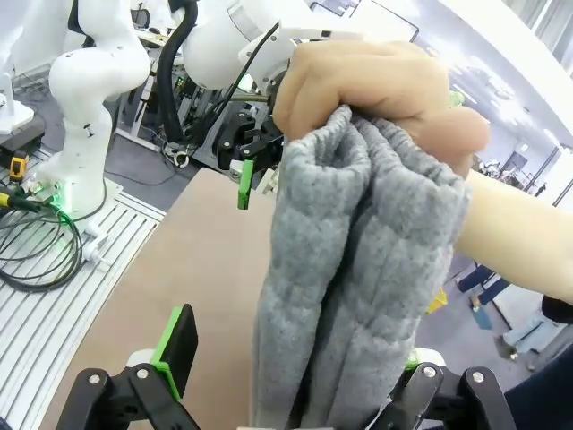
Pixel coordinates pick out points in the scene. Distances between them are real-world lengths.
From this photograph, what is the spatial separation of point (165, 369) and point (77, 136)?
0.651 m

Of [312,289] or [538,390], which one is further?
[538,390]

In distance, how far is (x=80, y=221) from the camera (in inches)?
25.70

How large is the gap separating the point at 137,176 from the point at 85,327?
72.60 inches

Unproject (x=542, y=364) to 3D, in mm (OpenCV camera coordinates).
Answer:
(2724, 1497, 2448)

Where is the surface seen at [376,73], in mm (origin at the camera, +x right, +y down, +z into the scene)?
(37, -63, 122)

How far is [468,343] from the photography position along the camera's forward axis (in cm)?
241.4

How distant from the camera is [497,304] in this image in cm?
327.1

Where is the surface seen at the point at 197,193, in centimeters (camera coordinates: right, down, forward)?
(-21.1, -7.3, 74.1)

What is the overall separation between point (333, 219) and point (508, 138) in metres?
6.304

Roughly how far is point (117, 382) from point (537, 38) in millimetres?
4604

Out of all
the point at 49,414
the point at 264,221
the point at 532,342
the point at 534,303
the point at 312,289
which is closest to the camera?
the point at 312,289

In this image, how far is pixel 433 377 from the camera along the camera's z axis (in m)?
0.083

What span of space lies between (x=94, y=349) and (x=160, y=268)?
0.635 feet

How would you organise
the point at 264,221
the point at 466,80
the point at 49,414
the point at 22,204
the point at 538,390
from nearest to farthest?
1. the point at 49,414
2. the point at 538,390
3. the point at 22,204
4. the point at 264,221
5. the point at 466,80

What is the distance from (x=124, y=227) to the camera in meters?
0.730

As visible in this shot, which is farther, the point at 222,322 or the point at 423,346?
the point at 423,346

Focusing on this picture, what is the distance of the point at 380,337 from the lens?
7.2 centimetres

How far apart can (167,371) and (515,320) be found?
408.0 cm

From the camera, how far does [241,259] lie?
64.4 cm

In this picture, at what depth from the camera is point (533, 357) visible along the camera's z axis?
264.8 cm

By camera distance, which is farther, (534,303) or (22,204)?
(534,303)

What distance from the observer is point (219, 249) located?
0.635 metres
